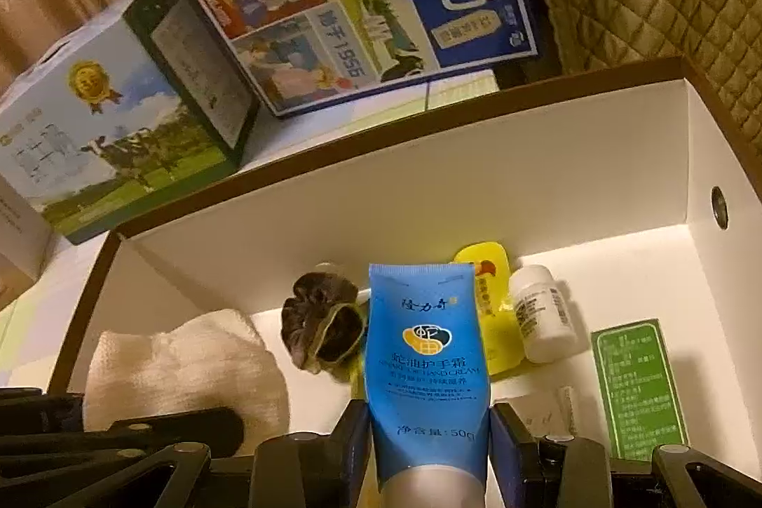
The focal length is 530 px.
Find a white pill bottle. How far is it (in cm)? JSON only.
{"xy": [549, 334], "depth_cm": 25.3}
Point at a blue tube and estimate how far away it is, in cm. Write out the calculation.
Position in the image: (424, 359)
Opposite edges: (365, 375), (486, 373)
Span in pixels = sqrt((486 - 365)^2 + (375 - 373)^2) = 121 px
Real span ≈ 3.5 cm
Depth = focal length * real span / span in pixels = 530 * 3.5 / 121 = 15.3 cm
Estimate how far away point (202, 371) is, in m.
0.180
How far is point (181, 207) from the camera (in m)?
0.279
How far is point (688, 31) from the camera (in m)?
0.436
